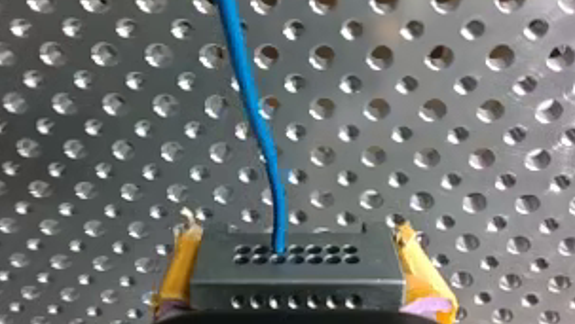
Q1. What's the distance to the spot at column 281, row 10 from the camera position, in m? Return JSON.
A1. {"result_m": 0.196}

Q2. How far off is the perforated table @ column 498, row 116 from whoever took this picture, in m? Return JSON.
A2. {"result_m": 0.209}

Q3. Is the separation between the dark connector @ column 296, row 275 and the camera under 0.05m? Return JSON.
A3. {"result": false}

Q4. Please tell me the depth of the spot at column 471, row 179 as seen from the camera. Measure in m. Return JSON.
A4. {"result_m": 0.221}

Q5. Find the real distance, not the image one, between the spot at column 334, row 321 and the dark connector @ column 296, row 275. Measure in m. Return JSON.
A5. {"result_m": 0.030}

